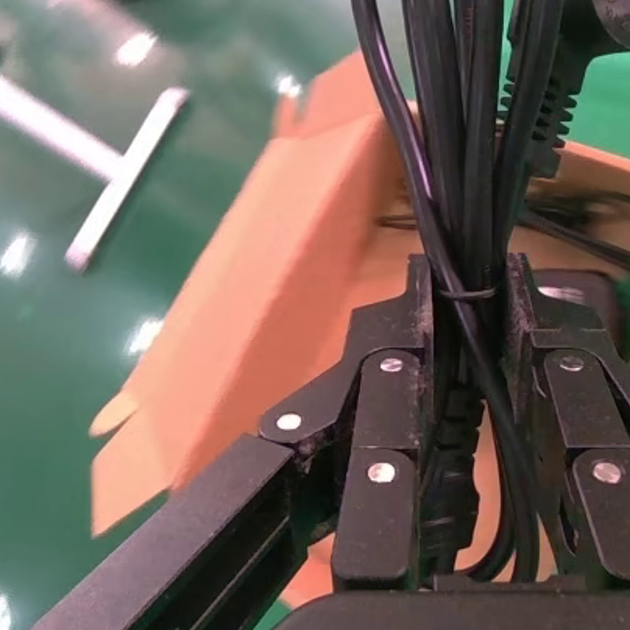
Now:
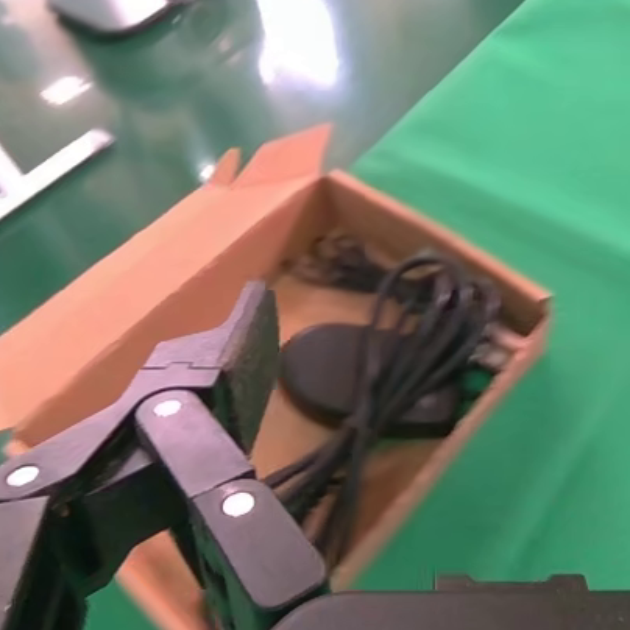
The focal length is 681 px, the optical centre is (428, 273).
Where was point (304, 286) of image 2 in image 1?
[407, 233]
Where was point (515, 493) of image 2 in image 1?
out of view
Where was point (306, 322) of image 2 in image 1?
hidden
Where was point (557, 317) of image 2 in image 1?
out of view
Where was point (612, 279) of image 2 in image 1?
out of view
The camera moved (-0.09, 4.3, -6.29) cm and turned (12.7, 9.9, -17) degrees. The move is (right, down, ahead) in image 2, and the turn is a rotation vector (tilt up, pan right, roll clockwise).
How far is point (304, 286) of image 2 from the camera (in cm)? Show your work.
Same point in image 1: (407, 233)
Lens distortion: small
Corrected for the turn = (407, 233) rotated by (-12.7, -9.9, 17) degrees = (278, 361)
Disparity in y = 361 - 286 = 75 px
Pixels from centre = 361 - 273 = 88 px
Depth = (focal length · move down - pixels from centre · move ahead) / disparity = (681 · 4.3 - 88 · (-6.29)) / 75 = (2928.3 - (-553.52)) / 75 = 3481.82 / 75 = 46.4 cm
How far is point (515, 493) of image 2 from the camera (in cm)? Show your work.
Same point in image 1: out of view, so can't triangulate
Depth by eye ≈ 36.7 cm
